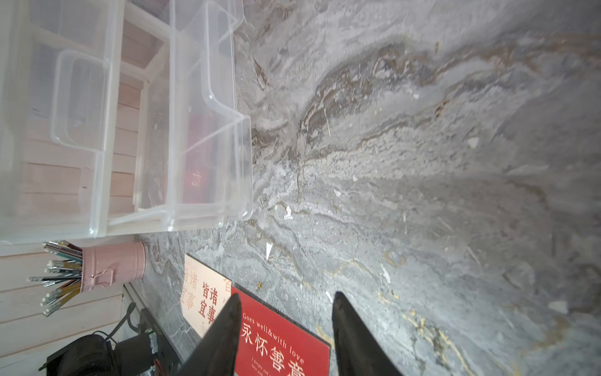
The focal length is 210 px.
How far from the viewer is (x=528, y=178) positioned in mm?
115

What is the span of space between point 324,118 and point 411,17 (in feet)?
0.31

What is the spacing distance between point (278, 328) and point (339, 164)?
0.17 metres

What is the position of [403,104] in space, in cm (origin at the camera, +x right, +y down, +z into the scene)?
(8.7, -5.7, 15.8)

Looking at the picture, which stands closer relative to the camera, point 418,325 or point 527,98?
point 527,98

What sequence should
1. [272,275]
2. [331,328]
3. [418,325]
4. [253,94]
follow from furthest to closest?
[253,94]
[272,275]
[331,328]
[418,325]

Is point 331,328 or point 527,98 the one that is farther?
point 331,328

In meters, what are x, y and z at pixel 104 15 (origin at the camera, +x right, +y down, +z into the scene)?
(-0.175, -0.151, 0.200)

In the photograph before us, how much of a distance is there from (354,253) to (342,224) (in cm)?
2.4

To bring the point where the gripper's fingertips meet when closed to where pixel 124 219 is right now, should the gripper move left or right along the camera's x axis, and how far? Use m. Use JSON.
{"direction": "left", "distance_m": 0.170}

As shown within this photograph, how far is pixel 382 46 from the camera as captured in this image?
172 mm

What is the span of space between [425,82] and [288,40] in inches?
6.36

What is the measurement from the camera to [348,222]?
0.18m

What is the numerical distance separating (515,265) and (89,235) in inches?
12.85

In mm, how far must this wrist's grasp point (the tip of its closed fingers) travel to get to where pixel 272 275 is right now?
147

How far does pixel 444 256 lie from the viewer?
136mm

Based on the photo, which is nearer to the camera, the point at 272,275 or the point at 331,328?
the point at 331,328

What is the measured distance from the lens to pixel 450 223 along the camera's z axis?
0.14 m

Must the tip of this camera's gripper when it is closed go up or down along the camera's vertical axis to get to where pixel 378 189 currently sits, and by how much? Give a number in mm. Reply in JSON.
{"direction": "up", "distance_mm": 47}

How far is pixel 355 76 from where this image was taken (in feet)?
0.61

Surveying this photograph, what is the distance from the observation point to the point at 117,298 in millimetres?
631

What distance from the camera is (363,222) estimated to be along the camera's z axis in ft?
0.56

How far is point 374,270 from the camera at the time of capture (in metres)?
0.16

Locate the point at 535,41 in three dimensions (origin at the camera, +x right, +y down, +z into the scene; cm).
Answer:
(13.7, -7.4, 11.6)

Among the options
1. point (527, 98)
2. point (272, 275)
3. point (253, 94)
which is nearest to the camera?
point (527, 98)

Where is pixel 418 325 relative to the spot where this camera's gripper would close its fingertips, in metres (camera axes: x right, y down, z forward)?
(0.088, 0.038, 0.048)

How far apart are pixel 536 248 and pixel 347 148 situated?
0.412ft
